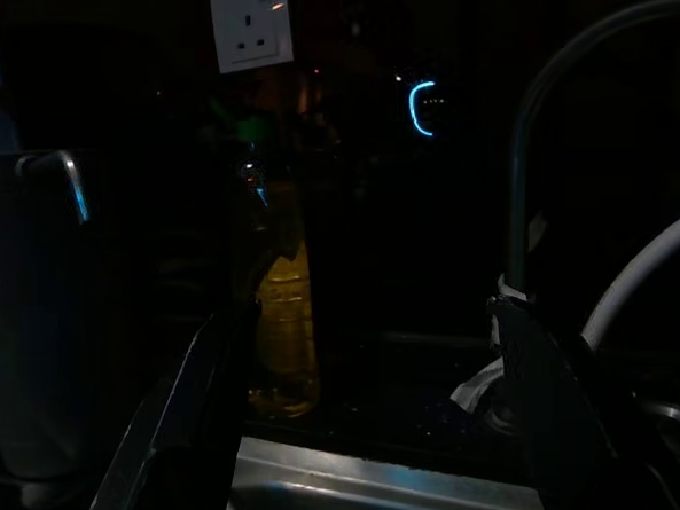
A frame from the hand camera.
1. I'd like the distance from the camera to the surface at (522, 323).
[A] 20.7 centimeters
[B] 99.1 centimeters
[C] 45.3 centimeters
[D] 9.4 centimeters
D
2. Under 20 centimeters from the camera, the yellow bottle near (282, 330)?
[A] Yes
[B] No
B
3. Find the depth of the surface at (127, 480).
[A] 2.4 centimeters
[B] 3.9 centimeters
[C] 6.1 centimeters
C
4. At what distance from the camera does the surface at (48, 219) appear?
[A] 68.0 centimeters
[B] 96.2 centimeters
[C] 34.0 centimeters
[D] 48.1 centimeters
C
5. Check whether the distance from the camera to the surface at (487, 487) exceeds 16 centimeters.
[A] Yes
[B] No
A
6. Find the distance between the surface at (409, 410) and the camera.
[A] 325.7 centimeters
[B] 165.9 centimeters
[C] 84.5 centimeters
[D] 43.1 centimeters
D
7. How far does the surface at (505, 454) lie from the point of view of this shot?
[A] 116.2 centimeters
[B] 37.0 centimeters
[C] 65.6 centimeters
B
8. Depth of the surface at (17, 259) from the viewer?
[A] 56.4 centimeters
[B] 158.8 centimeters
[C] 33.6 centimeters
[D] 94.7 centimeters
C
